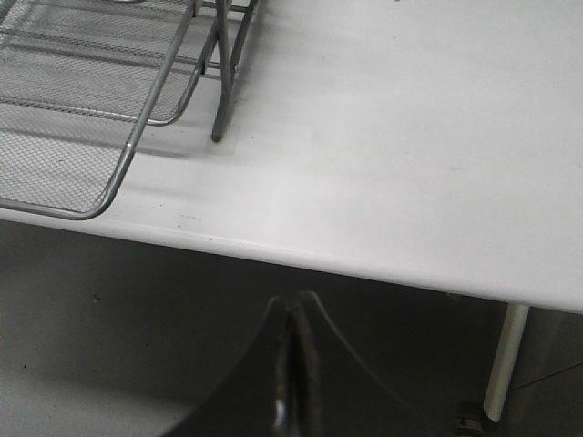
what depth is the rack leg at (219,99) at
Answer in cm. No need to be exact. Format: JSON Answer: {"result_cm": 47}
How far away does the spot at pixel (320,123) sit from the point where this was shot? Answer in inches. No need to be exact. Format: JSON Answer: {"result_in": 19}
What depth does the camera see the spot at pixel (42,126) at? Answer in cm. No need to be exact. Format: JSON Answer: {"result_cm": 46}
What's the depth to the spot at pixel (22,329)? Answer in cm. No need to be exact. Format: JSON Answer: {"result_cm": 118}
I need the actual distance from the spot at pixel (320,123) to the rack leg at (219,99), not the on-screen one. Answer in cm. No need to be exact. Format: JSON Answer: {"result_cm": 11}
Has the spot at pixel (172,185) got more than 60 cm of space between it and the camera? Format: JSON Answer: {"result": false}
